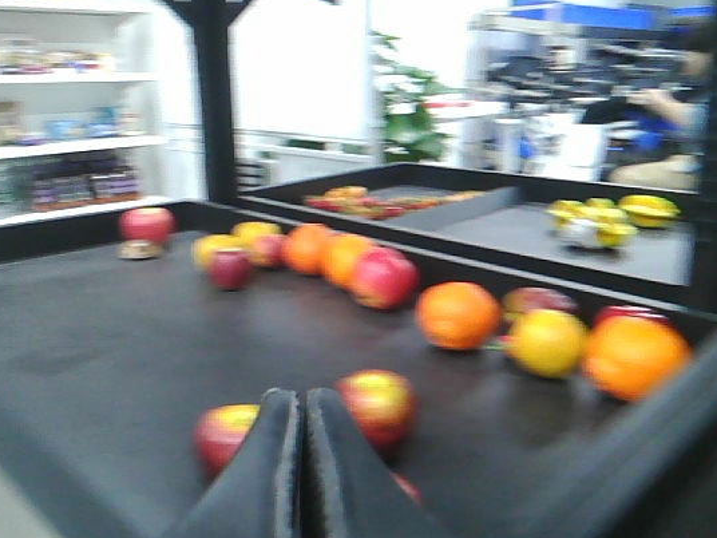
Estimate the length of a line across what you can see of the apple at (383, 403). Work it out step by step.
Actual size ≈ 7.1 cm
Opposite edges: (362, 371), (405, 437)
Apparent size = √((405 − 362)² + (437 − 371)²) = 79 px
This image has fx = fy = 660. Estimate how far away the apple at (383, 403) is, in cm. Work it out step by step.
Depth = focal length × actual size ÷ apparent size = 660 × 7.1 ÷ 79 = 59.3 cm
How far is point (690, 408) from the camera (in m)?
0.577
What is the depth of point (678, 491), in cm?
50.3
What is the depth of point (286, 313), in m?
1.006
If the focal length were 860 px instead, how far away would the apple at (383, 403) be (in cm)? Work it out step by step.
Depth = focal length × actual size ÷ apparent size = 860 × 7.1 ÷ 79 = 77.3 cm
